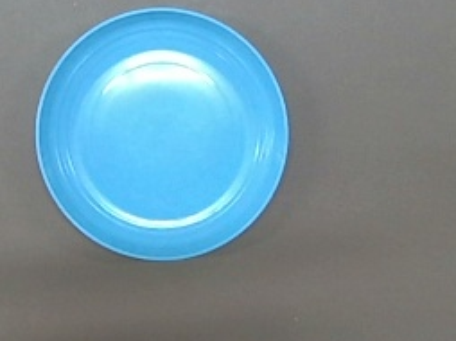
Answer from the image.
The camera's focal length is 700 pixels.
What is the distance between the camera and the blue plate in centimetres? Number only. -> 56.1
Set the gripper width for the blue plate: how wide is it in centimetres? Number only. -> 19.6
